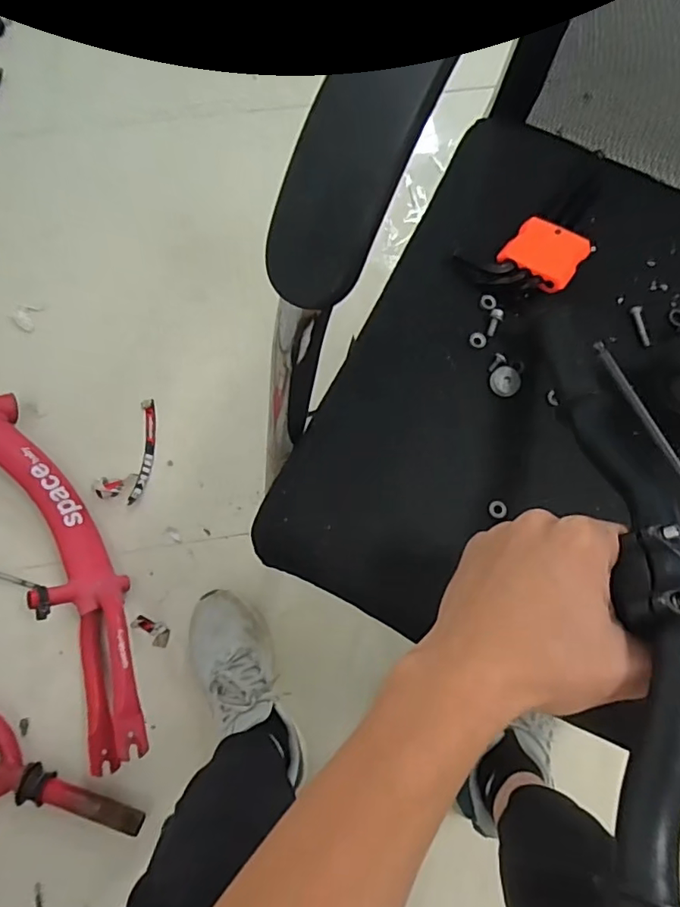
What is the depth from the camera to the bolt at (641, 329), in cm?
41.0
